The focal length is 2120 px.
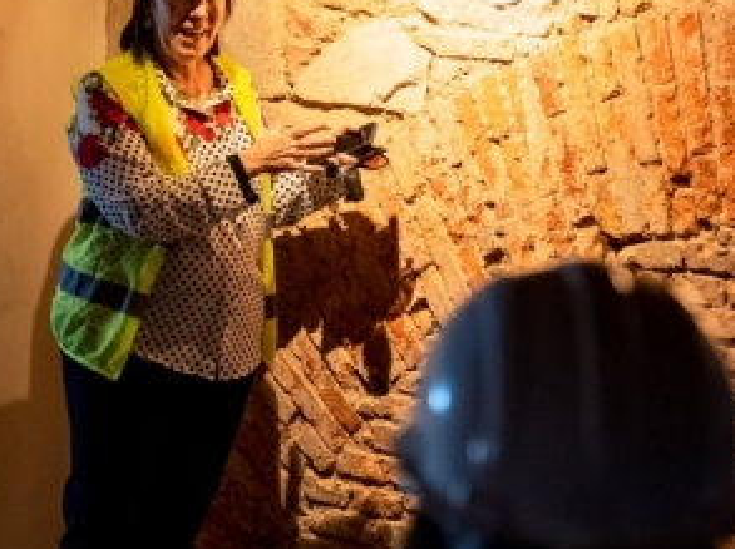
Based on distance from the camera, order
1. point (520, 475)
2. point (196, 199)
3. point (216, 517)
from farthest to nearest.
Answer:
point (216, 517), point (196, 199), point (520, 475)

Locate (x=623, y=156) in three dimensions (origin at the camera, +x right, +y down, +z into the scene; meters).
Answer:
(0.55, -0.25, 4.56)

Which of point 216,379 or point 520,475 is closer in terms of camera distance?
point 520,475

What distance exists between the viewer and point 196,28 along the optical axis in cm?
464

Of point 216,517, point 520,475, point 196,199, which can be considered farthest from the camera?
point 216,517

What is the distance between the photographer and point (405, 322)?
4.94 m

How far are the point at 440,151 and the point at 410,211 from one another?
162 millimetres

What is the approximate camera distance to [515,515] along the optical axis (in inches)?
62.5

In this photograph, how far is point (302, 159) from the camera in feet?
15.2

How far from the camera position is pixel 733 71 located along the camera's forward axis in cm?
441

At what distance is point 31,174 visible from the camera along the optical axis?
527 centimetres

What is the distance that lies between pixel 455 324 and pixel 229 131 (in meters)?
2.99

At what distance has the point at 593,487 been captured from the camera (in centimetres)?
158

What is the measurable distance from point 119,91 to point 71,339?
0.54 meters

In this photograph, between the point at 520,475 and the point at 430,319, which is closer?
the point at 520,475

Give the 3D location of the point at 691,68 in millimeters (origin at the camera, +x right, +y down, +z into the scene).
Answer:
(685, -435, 4466)

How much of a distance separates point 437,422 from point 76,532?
118 inches

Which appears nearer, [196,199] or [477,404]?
[477,404]

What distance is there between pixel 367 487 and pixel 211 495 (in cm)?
44

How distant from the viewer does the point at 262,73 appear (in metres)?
5.16

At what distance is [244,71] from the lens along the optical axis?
4.94m

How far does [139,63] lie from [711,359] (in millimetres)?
3097

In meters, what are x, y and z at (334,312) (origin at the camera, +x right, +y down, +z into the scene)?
(-0.08, 0.09, 5.05)
